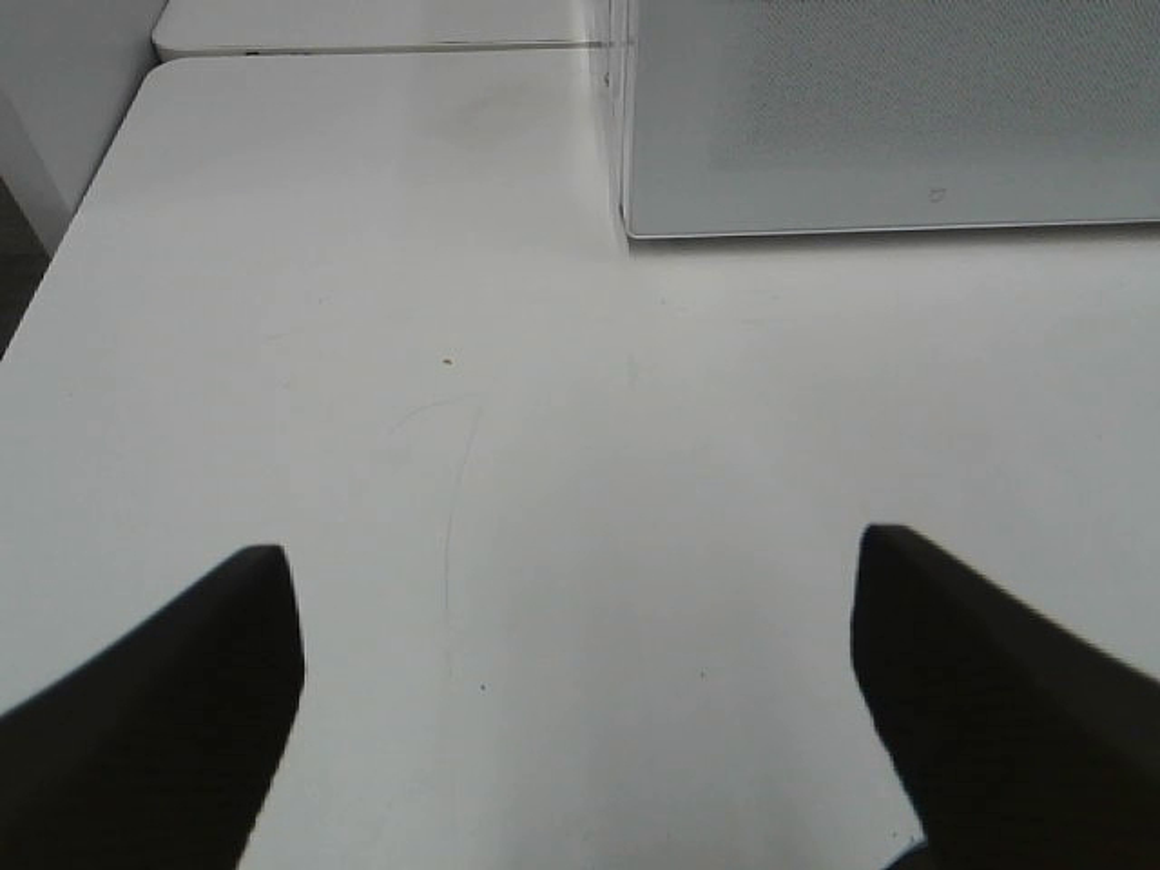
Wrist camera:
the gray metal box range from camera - 46.7cm
